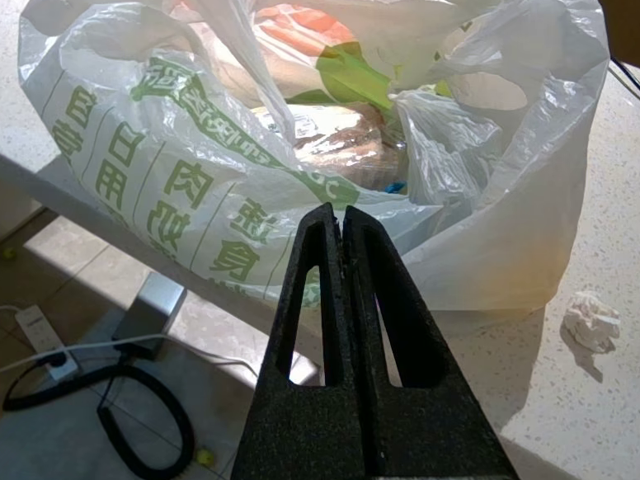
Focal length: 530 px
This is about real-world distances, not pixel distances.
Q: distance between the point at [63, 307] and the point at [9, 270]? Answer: 0.181 m
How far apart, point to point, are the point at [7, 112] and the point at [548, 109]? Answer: 0.455 m
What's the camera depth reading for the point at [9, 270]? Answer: 1.290 m
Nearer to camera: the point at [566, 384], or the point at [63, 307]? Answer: The point at [566, 384]
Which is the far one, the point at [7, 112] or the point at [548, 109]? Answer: The point at [7, 112]
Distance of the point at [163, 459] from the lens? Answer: 1.085 m
